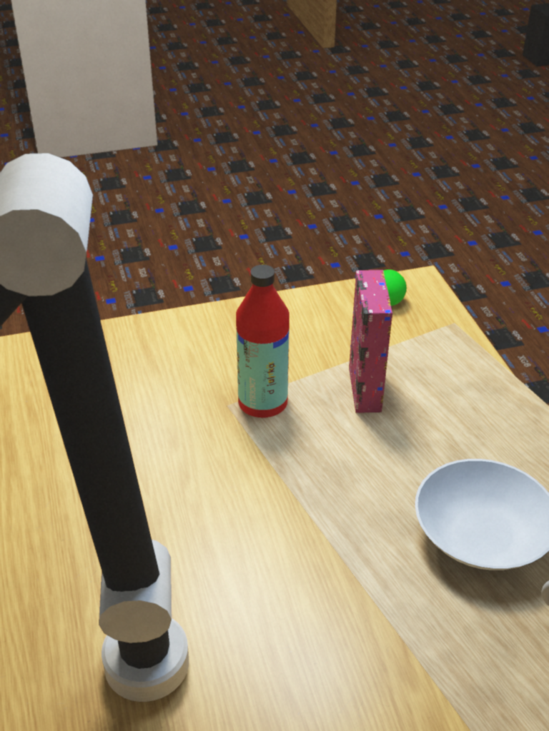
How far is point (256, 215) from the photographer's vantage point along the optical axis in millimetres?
3051

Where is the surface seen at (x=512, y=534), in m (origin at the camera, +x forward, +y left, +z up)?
(1.125, -0.287, -0.204)

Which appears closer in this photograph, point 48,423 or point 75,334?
point 75,334

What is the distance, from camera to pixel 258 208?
3.085 metres

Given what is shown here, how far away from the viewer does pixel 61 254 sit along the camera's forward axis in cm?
61.0

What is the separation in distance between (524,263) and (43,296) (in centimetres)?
240.4

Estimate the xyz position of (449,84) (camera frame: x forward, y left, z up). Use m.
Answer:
(3.840, -0.719, 1.156)

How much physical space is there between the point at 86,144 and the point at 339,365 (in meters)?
2.255

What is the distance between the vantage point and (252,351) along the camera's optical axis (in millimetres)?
1209

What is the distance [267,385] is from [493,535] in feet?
1.139

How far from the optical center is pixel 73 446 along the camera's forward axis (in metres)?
0.744

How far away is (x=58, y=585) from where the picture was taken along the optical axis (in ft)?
3.509

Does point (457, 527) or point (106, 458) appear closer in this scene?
point (106, 458)

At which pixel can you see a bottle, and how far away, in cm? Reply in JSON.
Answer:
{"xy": [262, 347], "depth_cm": 120.1}

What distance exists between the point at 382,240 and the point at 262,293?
1.829 metres

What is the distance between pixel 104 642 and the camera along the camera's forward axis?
3.207 ft

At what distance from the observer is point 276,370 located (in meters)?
1.233
